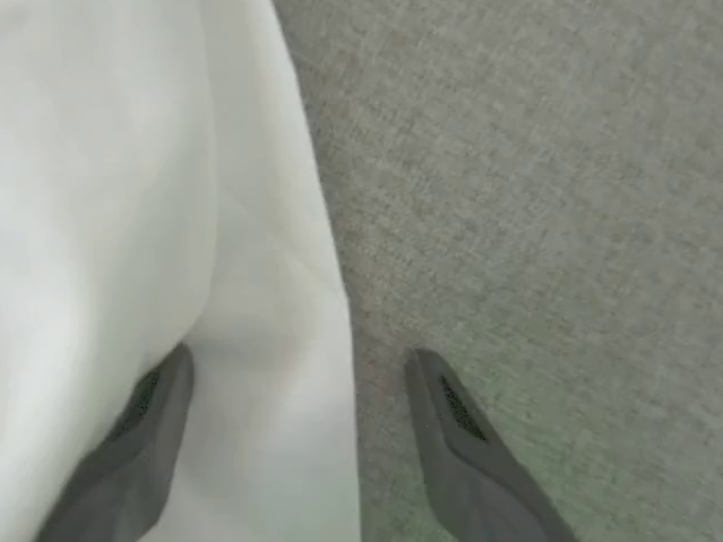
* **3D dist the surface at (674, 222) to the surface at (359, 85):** 7.4 centimetres
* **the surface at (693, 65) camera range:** 13.4 centimetres
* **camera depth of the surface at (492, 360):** 11.3 centimetres
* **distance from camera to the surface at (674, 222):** 12.8 centimetres
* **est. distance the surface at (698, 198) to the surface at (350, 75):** 8.2 centimetres
